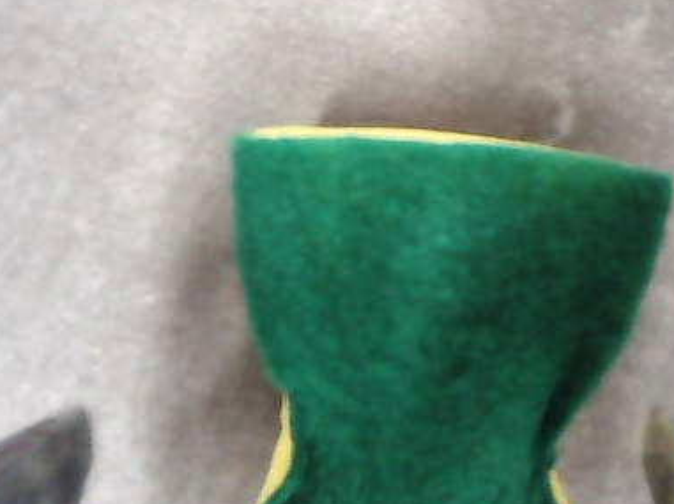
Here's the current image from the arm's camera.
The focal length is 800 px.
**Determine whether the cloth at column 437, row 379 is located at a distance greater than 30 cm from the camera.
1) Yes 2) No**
2)

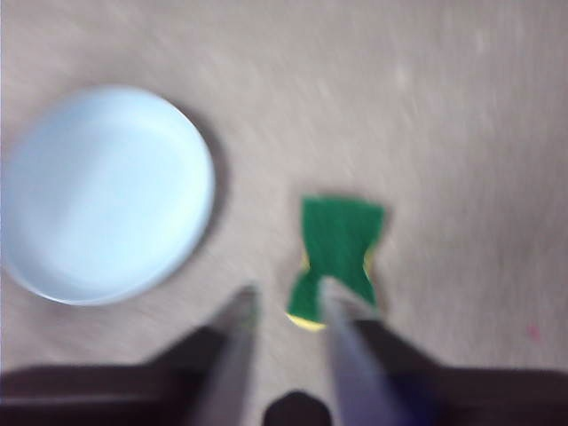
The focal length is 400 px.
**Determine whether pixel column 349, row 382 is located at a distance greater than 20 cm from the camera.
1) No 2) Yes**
1)

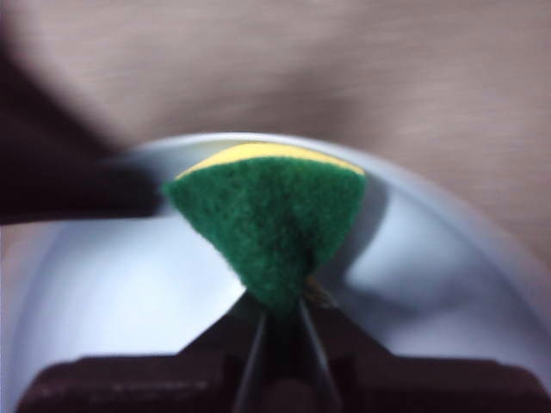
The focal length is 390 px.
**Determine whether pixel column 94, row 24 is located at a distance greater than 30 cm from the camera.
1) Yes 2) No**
1)

